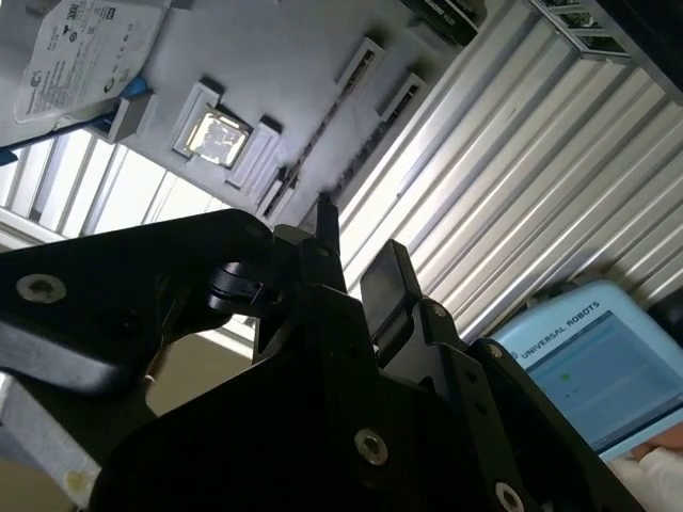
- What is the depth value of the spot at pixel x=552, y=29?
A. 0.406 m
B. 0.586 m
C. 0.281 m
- C
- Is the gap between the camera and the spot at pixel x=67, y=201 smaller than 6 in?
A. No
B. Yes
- A
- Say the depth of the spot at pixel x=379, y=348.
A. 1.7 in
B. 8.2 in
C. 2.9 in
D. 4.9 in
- D
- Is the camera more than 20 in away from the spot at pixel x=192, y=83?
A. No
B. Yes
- A
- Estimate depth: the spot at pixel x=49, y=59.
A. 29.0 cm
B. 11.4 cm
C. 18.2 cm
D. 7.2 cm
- C
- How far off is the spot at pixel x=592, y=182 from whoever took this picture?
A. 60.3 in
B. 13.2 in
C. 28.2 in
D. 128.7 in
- B
